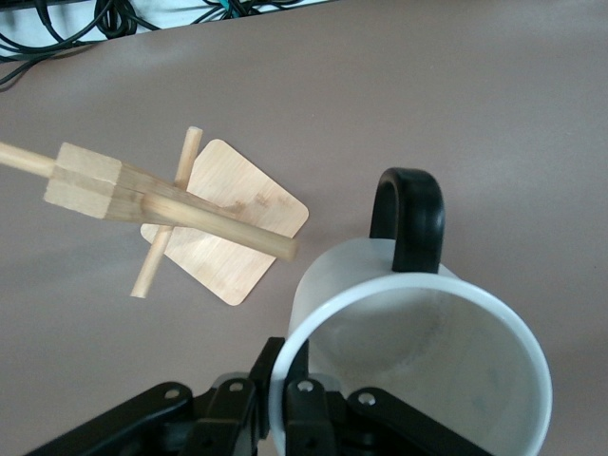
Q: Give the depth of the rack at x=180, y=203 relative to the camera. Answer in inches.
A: Its depth is about 7.0 inches.
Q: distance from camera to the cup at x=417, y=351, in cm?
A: The depth is 19.1 centimeters.
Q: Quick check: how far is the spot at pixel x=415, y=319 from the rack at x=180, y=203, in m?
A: About 0.131 meters.
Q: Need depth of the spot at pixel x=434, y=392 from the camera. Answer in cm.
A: It's 17.3 centimeters away.
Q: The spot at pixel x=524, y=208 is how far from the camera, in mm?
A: I'd say 503 millimeters.
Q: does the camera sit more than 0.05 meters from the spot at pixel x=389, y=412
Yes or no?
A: yes
